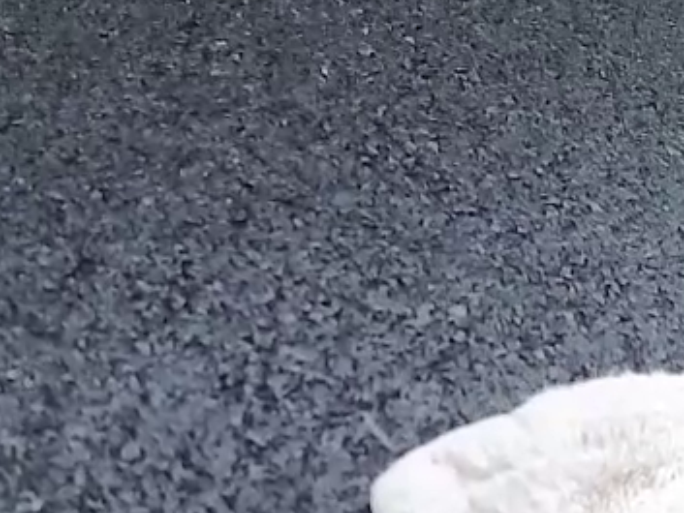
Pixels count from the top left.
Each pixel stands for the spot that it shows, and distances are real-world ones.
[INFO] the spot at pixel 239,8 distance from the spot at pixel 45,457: 9 cm.
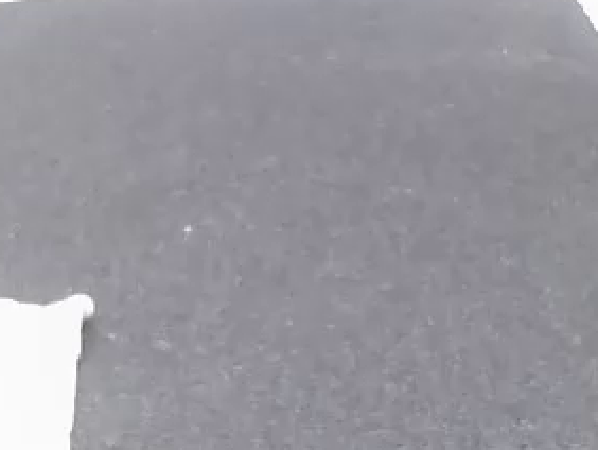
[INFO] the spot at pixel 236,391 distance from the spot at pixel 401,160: 20 cm.
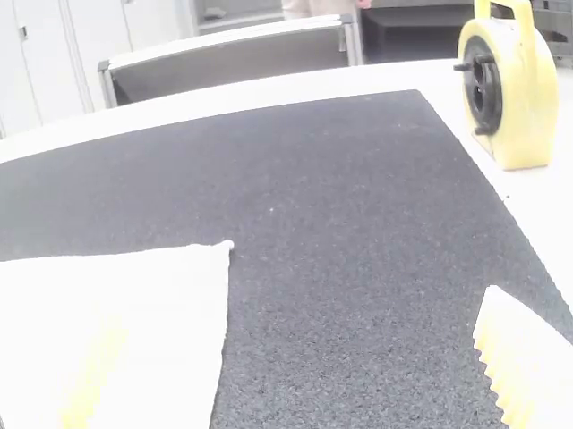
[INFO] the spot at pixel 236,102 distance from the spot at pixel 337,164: 40 cm.
